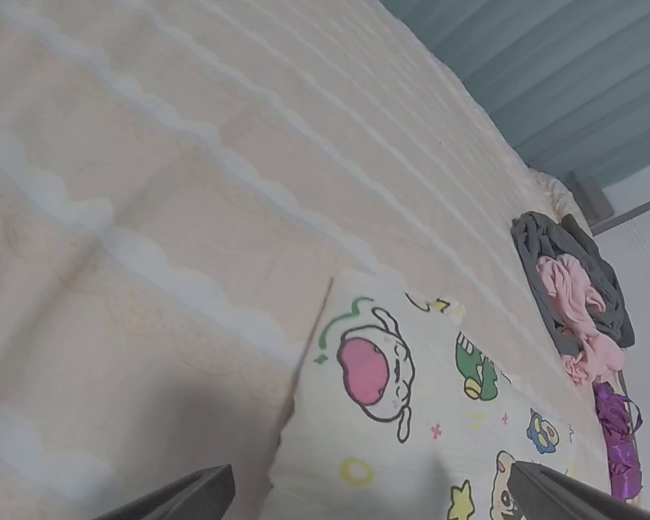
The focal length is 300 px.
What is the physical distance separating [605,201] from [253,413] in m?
1.820

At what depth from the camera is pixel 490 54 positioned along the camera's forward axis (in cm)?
108.3

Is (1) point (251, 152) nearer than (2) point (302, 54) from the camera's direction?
Yes

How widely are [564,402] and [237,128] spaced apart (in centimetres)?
46.8

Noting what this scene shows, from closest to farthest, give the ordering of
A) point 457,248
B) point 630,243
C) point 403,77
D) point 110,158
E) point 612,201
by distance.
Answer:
point 110,158, point 457,248, point 403,77, point 630,243, point 612,201

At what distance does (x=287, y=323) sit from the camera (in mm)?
133

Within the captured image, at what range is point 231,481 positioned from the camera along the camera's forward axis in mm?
82

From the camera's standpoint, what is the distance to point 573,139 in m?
1.210

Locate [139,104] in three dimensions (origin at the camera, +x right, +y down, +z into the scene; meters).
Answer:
(-0.099, -0.085, 0.146)

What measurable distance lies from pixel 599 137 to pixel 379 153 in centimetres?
166.9

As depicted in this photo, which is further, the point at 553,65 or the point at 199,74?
the point at 553,65

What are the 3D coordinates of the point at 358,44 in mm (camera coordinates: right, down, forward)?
(39, -328, 421)

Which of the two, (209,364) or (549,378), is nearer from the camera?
(209,364)

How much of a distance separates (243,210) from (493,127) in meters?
1.007

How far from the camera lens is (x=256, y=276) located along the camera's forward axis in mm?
137

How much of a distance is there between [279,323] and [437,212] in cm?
21.2

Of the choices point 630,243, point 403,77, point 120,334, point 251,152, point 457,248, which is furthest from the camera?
point 630,243

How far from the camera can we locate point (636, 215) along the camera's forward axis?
3.168ft

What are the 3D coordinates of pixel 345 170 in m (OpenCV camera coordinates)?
(0.014, -0.065, 0.221)

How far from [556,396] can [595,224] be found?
4.521ft

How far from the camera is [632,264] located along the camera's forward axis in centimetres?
87.4

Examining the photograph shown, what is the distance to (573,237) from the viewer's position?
0.504 meters

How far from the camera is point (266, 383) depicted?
0.113m
